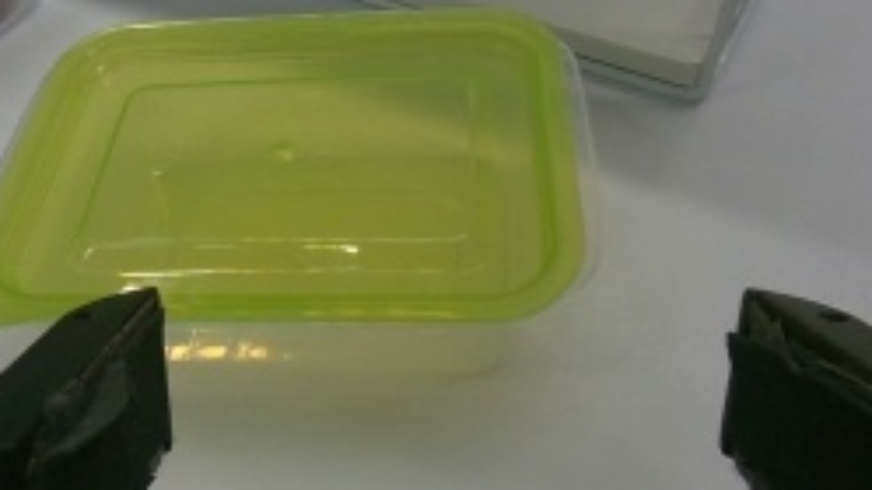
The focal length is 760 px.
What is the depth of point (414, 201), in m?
0.20
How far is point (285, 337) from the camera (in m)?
0.23
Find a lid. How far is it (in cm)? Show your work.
Position in the image: (285, 166)
Endpoints: (0, 169), (575, 165)
Apparent span = √((575 − 0)² + (169 − 165)²) = 575 px
True span ≈ 15.2 cm
Distance from the camera = focal length × true span ÷ apparent span = 760 × 15.2 ÷ 575 = 20.1 cm
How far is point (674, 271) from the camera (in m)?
0.23
